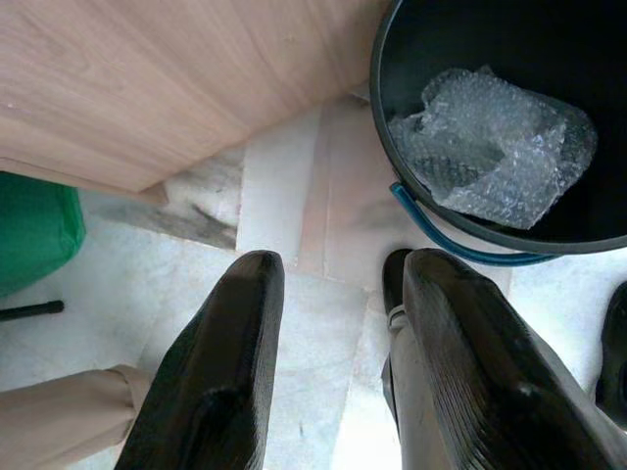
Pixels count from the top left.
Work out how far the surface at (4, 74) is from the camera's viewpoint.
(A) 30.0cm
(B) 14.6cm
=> (A)
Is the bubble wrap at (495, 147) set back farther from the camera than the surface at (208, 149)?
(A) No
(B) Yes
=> (A)
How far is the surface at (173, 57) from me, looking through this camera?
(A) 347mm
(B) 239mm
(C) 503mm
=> (A)
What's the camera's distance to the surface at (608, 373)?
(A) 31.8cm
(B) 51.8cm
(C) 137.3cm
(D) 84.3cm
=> (B)
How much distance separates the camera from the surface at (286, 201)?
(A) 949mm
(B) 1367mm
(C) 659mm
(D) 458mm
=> (C)
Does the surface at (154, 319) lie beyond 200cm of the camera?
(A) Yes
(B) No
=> (B)
